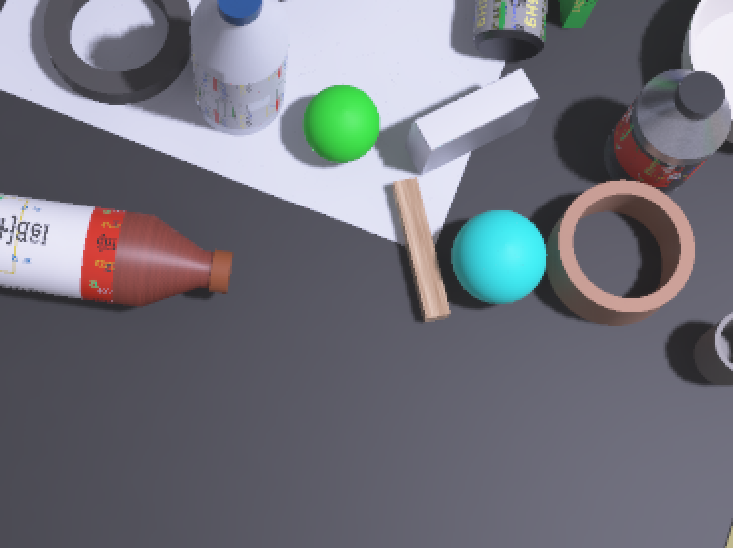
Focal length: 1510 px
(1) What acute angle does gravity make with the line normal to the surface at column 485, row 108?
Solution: about 1°
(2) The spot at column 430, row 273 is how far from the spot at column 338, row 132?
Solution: about 12 centimeters
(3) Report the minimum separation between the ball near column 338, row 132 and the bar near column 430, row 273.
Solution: about 3 centimeters
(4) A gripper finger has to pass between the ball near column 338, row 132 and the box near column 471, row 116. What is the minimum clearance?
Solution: about 2 centimeters
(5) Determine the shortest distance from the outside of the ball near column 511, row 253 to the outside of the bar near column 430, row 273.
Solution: about 1 centimeter
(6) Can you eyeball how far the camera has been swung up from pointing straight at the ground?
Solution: about 14°
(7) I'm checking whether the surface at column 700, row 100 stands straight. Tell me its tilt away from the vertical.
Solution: about 89°
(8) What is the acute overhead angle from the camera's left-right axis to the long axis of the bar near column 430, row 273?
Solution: about 77°
